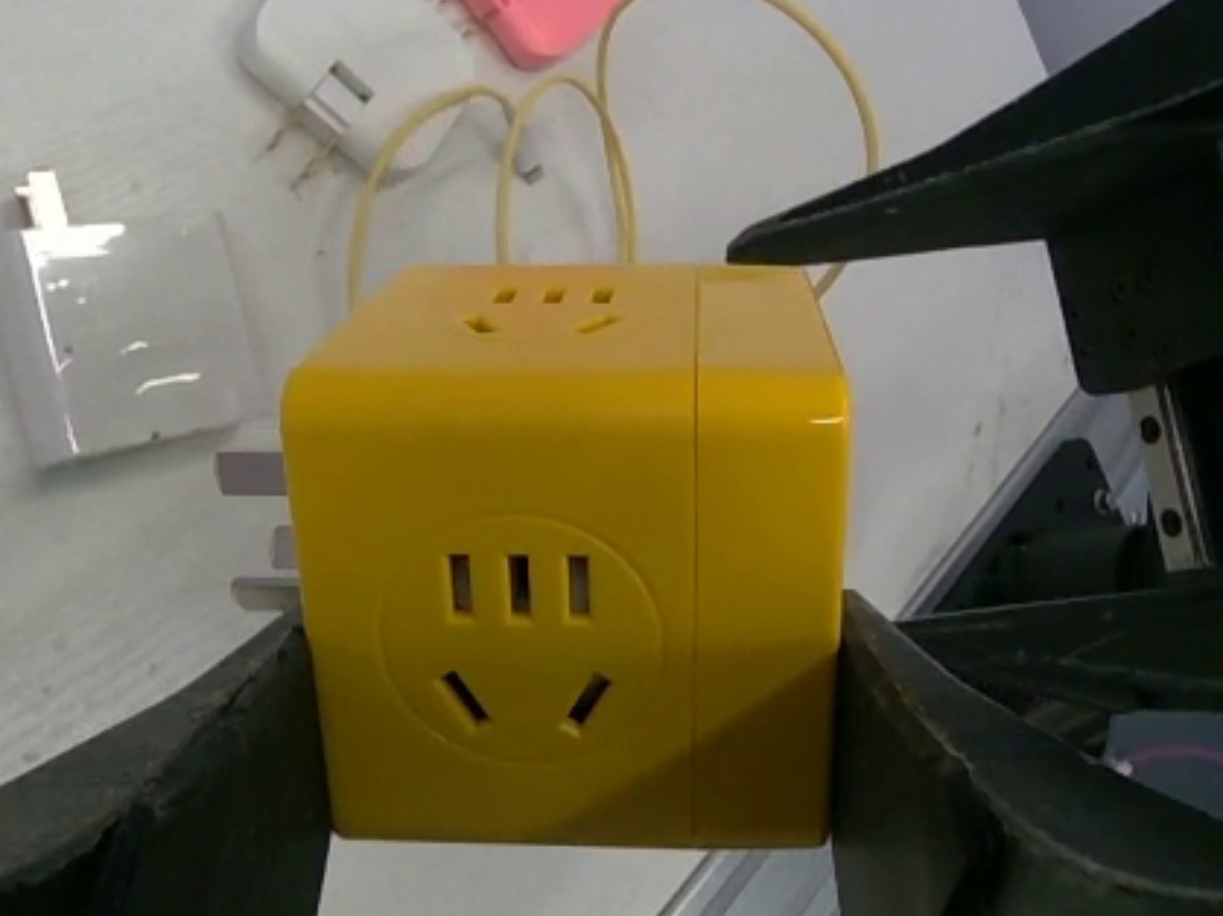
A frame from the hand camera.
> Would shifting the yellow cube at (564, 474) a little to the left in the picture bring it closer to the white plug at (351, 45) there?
yes
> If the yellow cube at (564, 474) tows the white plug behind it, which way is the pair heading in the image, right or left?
right
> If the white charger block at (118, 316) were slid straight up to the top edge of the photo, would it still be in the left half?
yes
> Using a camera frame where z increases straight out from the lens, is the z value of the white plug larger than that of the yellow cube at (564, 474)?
yes
